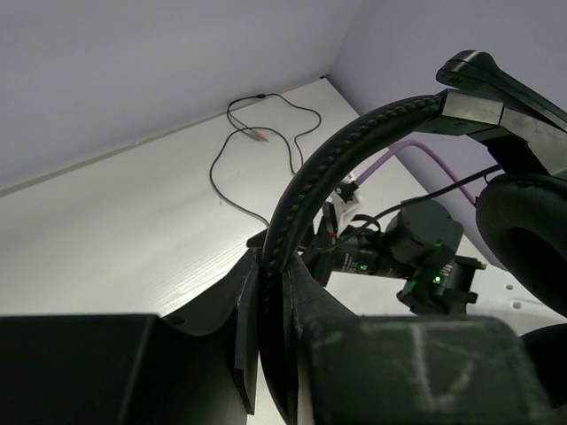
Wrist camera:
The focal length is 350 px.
**i need the depth for pixel (x=533, y=208)
A. 21.4 cm B. 13.3 cm**
B. 13.3 cm

**I'd like the distance from the camera to pixel (x=484, y=121).
A. 26.1 cm B. 12.6 cm C. 3.0 cm D. 6.1 cm**
B. 12.6 cm

**So how far is pixel (x=484, y=121) from pixel (x=264, y=211)?
A. 102.5 cm B. 59.2 cm**
B. 59.2 cm

**What is the depth value of pixel (x=325, y=143)?
A. 12.5 cm B. 19.7 cm**
A. 12.5 cm

**Distance from pixel (x=441, y=236) to pixel (x=472, y=77)?
A. 11.4 cm B. 25.0 cm**
B. 25.0 cm

**Estimate depth: pixel (x=441, y=236).
A. 21.4 cm B. 35.9 cm**
B. 35.9 cm

**Is pixel (x=472, y=77) at less than 28 cm from the camera?
A. Yes B. No**
A. Yes

